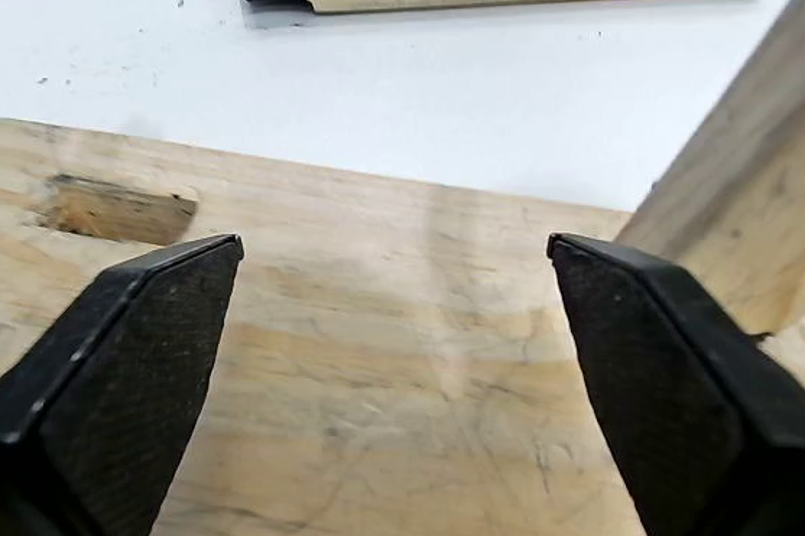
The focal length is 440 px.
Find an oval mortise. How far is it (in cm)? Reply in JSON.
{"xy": [83, 207], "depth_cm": 13.2}
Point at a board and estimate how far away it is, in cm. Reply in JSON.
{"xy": [398, 396], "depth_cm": 10.5}
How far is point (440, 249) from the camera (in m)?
0.13
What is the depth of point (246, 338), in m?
0.11
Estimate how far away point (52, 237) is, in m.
0.12
